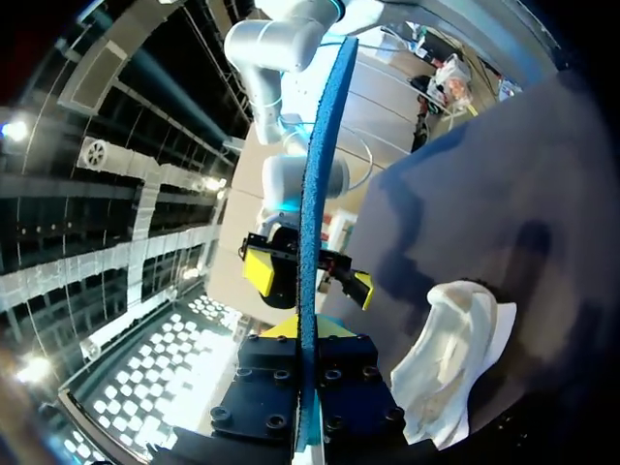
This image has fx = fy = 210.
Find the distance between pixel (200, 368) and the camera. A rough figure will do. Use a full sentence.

Pixel (200, 368) lies at roughly 521 cm from the camera.

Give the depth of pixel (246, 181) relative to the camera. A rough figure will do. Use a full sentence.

The camera is separated from pixel (246, 181) by 211 cm.

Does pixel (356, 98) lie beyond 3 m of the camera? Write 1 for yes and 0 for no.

0

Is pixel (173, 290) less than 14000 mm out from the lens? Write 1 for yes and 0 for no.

1

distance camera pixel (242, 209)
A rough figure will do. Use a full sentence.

The camera is separated from pixel (242, 209) by 222 cm.

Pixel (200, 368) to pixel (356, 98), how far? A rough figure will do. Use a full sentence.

Going straight from pixel (200, 368) to pixel (356, 98) covers 811 cm.

